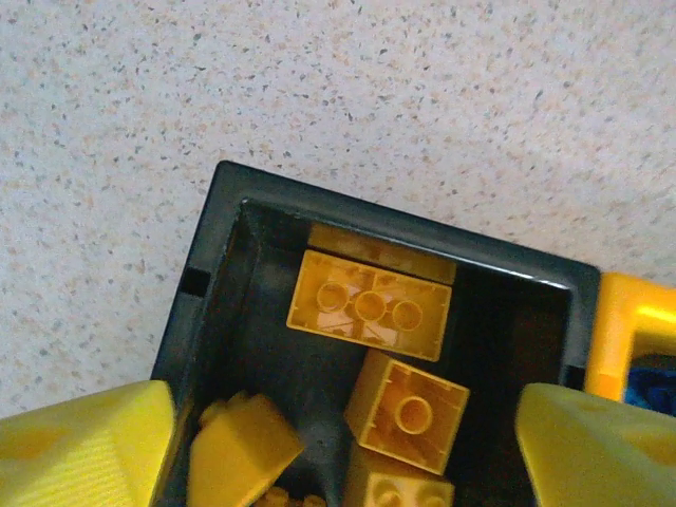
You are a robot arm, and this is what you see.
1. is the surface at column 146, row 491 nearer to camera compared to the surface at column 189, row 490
Yes
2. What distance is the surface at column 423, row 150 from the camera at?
21 cm
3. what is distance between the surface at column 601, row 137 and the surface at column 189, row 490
25 cm
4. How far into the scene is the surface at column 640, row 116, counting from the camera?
22 cm
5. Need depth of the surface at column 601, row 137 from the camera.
22 cm
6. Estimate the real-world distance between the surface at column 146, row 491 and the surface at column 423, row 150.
18 cm
